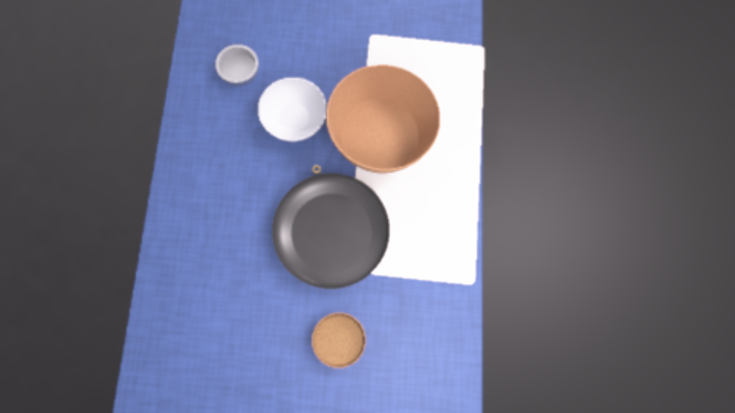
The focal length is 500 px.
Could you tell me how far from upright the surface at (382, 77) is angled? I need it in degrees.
14
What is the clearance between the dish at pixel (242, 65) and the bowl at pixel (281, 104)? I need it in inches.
2
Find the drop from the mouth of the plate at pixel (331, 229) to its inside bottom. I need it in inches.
1
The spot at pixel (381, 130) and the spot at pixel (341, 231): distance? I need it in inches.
8
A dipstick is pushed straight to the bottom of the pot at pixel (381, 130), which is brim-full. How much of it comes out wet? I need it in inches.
3
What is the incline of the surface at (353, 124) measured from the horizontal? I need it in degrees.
1
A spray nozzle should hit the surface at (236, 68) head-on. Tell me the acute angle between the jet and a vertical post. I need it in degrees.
0
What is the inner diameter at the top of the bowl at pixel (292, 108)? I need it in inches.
4
